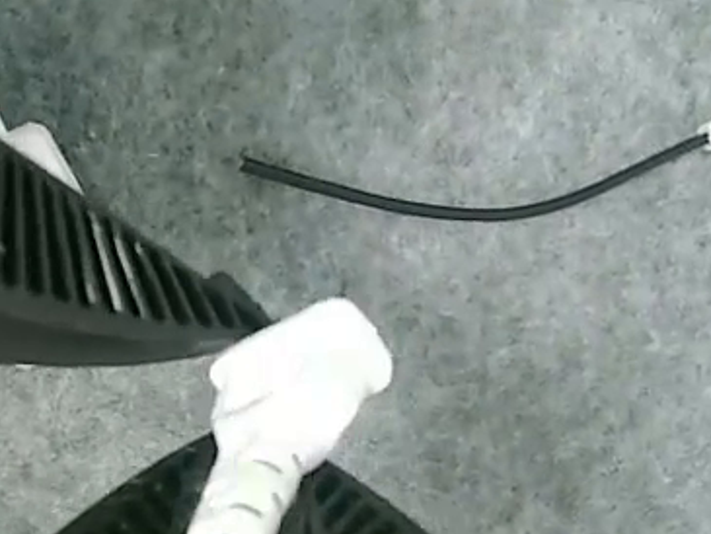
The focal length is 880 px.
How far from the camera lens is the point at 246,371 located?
120 mm

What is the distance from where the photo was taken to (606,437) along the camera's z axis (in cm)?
25.8

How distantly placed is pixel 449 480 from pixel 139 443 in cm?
8.8

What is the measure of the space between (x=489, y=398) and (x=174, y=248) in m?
0.097

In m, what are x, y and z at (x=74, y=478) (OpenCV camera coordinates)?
(-0.073, 0.055, 0.222)

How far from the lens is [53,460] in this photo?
0.220 meters

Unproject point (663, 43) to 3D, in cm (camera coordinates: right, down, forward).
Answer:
(8.2, -5.9, 24.4)

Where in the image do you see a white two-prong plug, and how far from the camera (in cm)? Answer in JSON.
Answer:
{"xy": [293, 381], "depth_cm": 11.8}

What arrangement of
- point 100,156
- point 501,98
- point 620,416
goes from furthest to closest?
point 620,416 → point 501,98 → point 100,156

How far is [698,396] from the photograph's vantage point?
0.263m

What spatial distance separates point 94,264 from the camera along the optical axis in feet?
0.356

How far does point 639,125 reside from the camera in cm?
24.5

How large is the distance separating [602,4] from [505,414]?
0.112 m

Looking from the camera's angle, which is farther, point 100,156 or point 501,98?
point 501,98

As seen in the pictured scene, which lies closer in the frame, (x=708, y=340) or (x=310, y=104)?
(x=310, y=104)

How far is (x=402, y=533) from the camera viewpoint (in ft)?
0.346

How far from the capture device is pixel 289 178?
22.0 cm

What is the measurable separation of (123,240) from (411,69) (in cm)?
12.9
